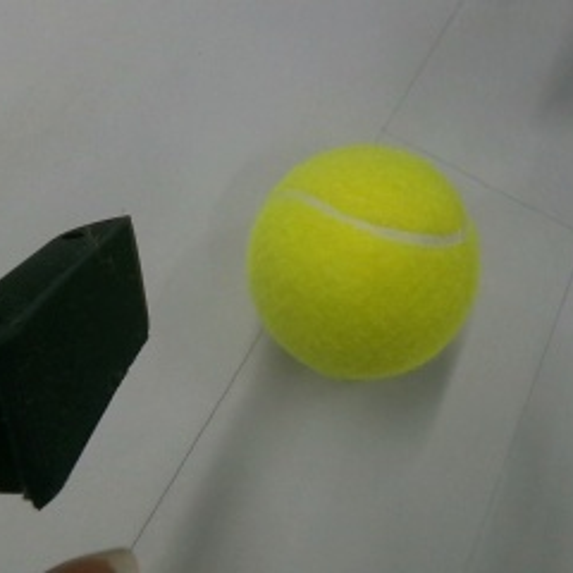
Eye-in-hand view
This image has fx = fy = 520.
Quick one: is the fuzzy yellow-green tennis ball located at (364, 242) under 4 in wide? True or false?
True

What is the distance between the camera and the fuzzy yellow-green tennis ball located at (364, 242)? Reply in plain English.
4.8 in or so.

